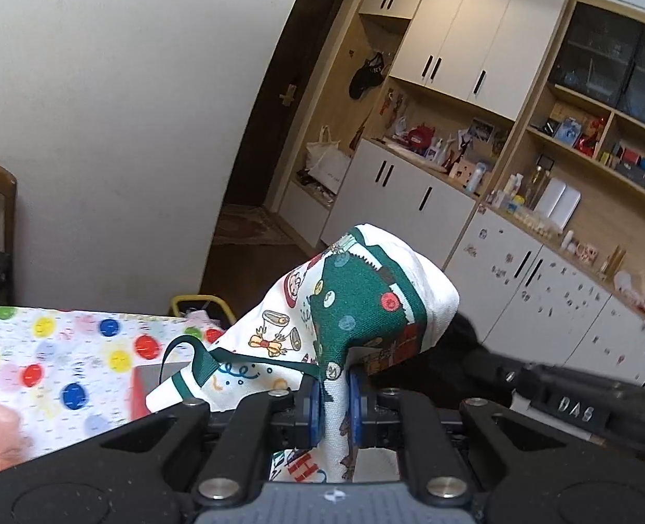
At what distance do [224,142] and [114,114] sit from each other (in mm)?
394

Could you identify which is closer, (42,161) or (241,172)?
(42,161)

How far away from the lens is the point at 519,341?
166.4 cm

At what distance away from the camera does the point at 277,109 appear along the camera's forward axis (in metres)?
3.00

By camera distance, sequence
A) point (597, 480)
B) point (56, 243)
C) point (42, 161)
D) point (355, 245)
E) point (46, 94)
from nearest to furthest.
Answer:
point (597, 480) < point (355, 245) < point (46, 94) < point (42, 161) < point (56, 243)

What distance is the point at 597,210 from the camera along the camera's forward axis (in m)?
1.65

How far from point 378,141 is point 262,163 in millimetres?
1118

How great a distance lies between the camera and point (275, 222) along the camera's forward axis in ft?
10.77

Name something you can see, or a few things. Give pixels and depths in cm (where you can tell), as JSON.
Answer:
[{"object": "polka-dot cover", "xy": [52, 350], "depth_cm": 45.8}, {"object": "red-and-grey box", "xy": [138, 395]}]

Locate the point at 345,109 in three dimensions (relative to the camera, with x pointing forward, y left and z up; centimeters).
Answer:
(308.6, -18.9, 128.5)

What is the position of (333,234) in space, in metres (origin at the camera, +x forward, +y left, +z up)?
(2.751, -0.077, 0.193)

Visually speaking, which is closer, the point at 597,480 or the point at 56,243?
the point at 597,480

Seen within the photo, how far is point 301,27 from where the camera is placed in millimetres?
2686

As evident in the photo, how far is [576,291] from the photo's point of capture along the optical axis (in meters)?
1.47

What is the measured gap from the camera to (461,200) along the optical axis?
77.42 inches

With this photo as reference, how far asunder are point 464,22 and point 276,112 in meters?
1.66

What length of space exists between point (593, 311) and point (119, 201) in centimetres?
191.6

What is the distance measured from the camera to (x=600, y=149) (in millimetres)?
1438
